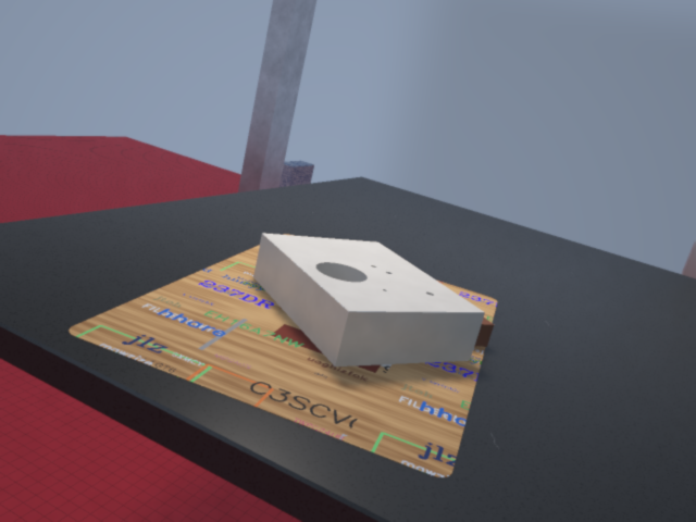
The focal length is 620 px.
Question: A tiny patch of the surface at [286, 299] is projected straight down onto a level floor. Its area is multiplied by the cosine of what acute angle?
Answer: 90 degrees

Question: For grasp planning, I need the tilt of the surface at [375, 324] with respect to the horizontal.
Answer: 90 degrees

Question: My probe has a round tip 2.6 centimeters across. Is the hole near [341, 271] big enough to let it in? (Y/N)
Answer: Y

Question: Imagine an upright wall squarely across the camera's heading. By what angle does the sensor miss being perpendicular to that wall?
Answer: 74 degrees

